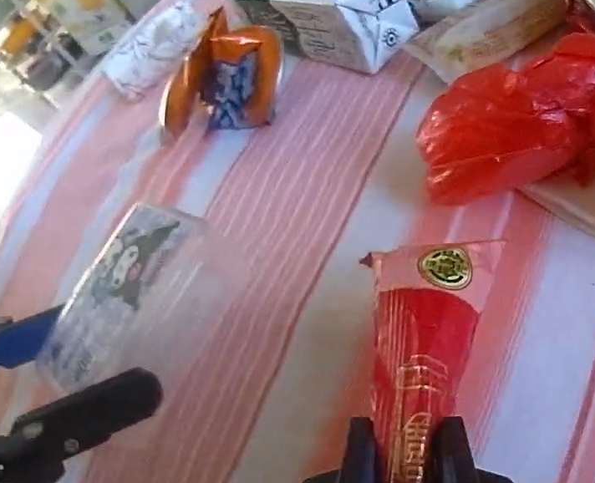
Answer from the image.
larger camera distance the spot at <103, 99> or the spot at <150, 439> - the spot at <103, 99>
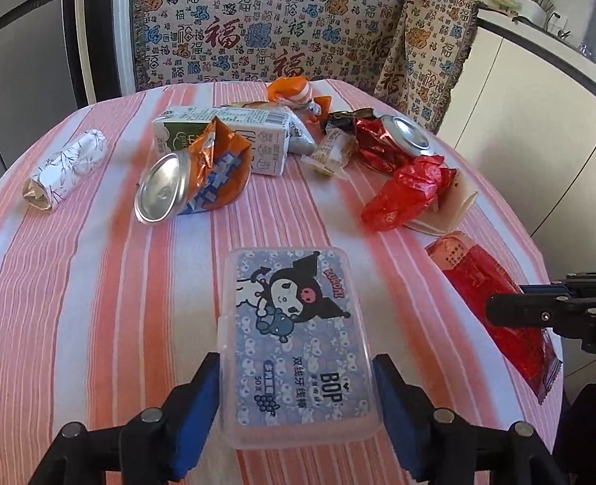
larger camera distance the spot at <494, 337> or the spot at <485, 449> - the spot at <494, 337>
